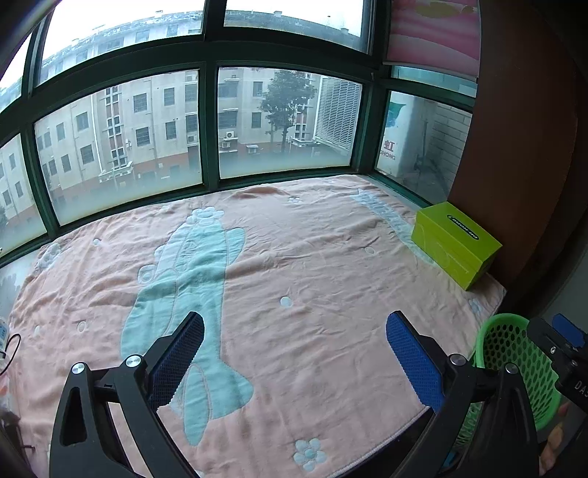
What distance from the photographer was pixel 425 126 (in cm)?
80.4

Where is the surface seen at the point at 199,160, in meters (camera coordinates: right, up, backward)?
(-0.294, 0.280, -0.623)

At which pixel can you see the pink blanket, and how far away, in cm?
(294, 257), 45.0 cm

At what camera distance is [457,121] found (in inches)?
22.22

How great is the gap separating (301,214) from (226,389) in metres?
0.448

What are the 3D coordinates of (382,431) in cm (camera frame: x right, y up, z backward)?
(11.0, -22.3, -19.7)

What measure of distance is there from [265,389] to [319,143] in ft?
2.669

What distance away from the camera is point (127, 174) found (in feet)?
1.733

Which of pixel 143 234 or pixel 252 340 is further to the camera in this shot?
pixel 143 234

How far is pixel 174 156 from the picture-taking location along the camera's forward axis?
0.576 metres

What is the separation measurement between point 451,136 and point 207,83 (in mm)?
911

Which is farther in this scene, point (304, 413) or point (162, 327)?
point (162, 327)

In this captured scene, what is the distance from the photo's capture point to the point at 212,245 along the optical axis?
46.3 cm

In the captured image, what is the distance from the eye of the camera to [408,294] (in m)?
0.383

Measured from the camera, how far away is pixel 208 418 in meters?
0.203

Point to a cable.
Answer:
(20, 339)

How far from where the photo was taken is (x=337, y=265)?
0.438 metres

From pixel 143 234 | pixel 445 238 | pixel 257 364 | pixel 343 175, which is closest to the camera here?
pixel 257 364

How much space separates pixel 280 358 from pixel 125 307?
0.284 m
